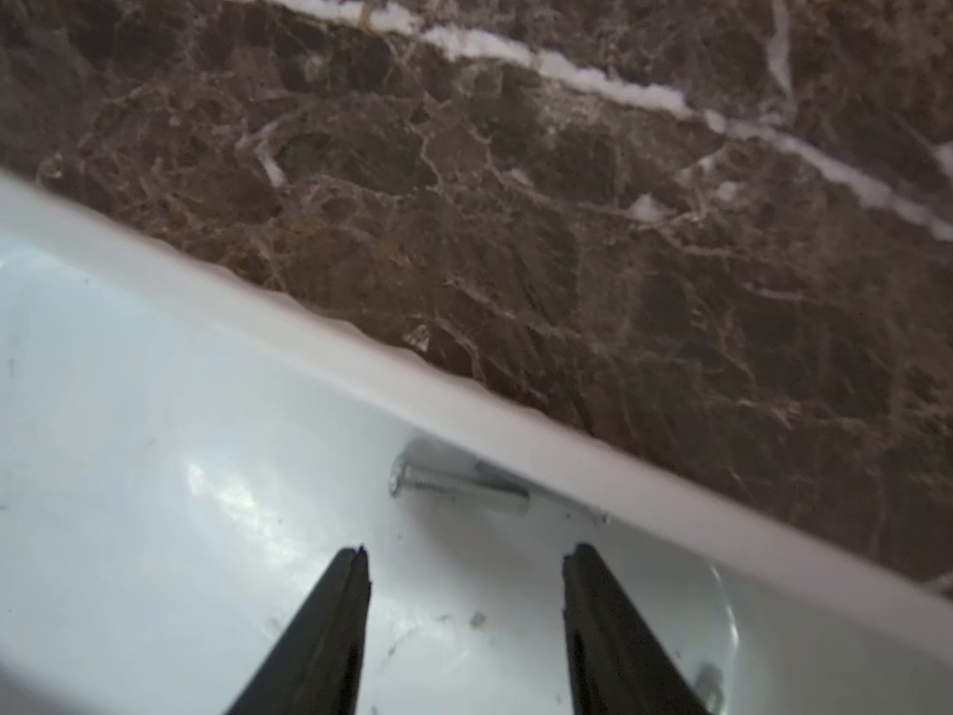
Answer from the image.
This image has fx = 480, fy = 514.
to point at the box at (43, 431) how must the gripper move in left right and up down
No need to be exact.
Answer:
Approximately 11 centimeters left and 1 centimeter up.
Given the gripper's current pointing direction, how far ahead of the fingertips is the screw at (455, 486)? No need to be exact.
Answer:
Looks like 2 centimeters.
